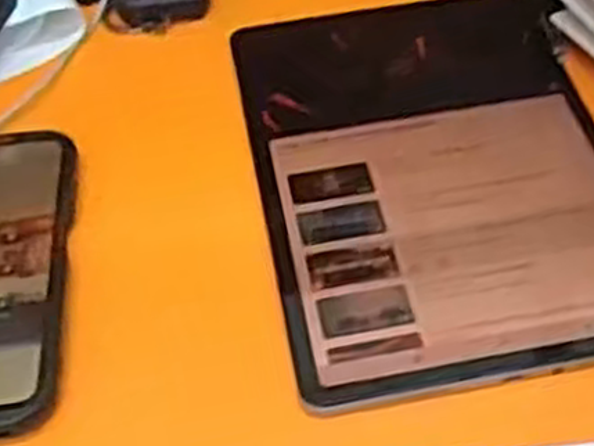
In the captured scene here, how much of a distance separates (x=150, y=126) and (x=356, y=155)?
0.102 meters

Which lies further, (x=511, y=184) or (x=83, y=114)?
(x=83, y=114)

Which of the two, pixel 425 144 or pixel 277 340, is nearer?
pixel 277 340

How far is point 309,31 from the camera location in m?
0.576

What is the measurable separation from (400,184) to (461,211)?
0.107ft

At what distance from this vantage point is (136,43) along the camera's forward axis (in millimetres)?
570

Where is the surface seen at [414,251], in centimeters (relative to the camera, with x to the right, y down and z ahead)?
(5.0, 1.2, 44.9)

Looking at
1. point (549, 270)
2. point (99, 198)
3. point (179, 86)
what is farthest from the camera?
point (179, 86)

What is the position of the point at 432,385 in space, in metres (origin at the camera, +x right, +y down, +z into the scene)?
(0.053, 0.063, 0.409)

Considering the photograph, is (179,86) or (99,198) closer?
(99,198)

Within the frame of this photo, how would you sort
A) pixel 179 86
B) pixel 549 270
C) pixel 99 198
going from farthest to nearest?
pixel 179 86 > pixel 99 198 > pixel 549 270

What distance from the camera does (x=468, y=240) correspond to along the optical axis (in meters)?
0.451

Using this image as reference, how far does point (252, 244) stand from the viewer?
18.01 inches

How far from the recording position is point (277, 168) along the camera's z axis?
48.9 centimetres

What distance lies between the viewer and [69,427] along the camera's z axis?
0.409 metres

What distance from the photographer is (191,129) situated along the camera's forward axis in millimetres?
511

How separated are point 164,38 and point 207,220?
15.0 centimetres

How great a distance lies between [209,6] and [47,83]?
0.342 feet

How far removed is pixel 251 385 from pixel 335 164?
12.5 cm

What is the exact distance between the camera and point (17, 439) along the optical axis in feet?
1.327

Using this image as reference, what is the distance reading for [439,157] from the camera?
0.492 metres

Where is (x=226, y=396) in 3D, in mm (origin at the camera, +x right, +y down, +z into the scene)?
(-27, 67, 412)

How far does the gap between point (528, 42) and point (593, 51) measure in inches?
1.48
